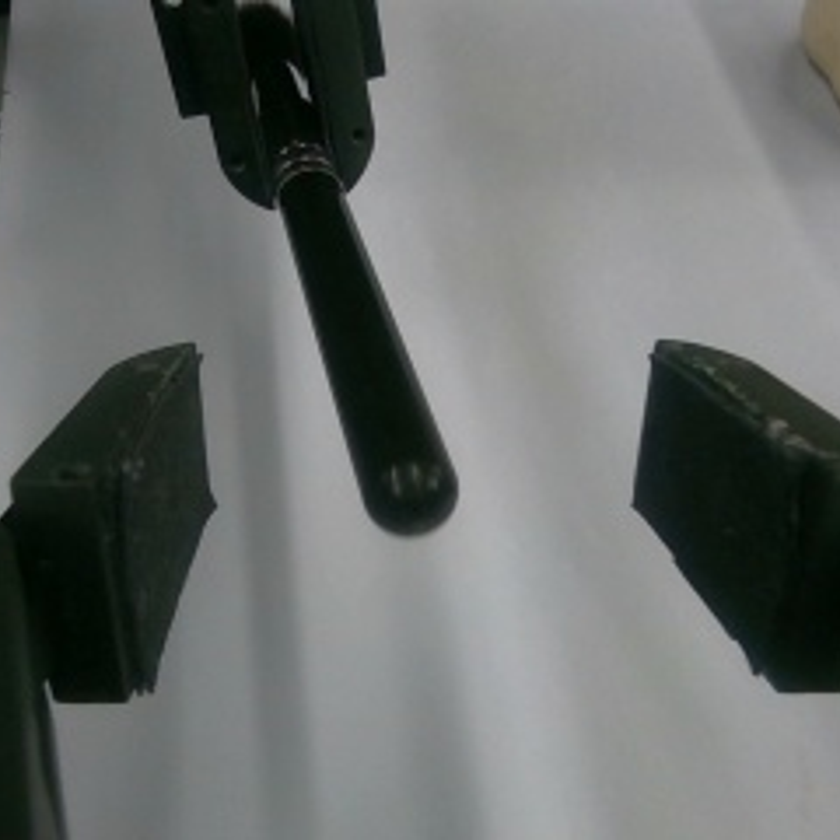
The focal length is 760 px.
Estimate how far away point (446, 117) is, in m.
0.28
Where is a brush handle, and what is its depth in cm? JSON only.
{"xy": [400, 456], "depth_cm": 9.1}
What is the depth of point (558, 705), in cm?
18.2
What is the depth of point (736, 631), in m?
0.08
